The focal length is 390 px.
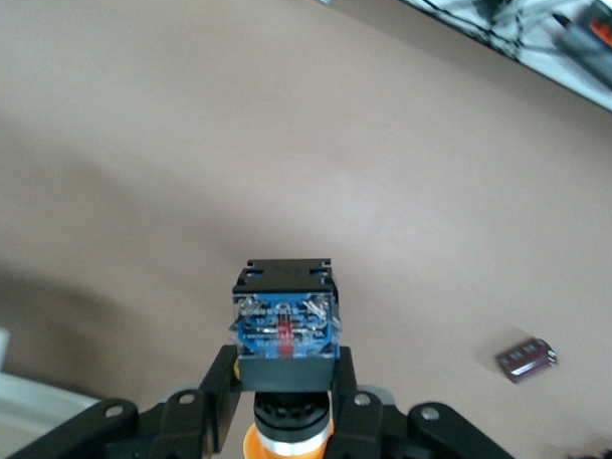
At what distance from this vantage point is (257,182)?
0.45m

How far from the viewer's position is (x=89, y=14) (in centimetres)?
45.5

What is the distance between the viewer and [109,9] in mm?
454

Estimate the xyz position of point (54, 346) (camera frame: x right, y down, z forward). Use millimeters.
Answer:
(-301, 140, 468)

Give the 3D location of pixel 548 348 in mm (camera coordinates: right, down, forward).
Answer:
(260, 127, 409)

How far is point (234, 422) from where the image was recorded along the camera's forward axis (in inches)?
17.96

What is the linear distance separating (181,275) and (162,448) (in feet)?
1.25

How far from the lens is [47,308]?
18.38 inches

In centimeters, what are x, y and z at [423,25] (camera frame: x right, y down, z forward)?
(13.3, -23.0, 43.2)

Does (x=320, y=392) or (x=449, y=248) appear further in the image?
(x=449, y=248)

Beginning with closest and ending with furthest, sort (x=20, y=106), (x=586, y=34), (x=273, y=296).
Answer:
(x=273, y=296) → (x=586, y=34) → (x=20, y=106)

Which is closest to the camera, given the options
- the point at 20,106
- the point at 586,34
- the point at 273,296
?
the point at 273,296

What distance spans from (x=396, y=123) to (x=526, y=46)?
6.57 inches

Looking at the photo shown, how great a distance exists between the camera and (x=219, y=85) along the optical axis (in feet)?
1.47

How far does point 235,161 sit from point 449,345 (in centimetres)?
32.2

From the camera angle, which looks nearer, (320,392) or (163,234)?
(320,392)

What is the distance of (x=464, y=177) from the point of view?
1.418ft

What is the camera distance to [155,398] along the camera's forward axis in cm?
46.2

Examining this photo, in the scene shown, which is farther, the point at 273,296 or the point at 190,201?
the point at 190,201

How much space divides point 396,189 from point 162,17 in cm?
33.6

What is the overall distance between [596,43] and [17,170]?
0.67m

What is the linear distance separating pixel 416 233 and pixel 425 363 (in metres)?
0.15

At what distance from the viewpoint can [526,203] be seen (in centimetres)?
42.8
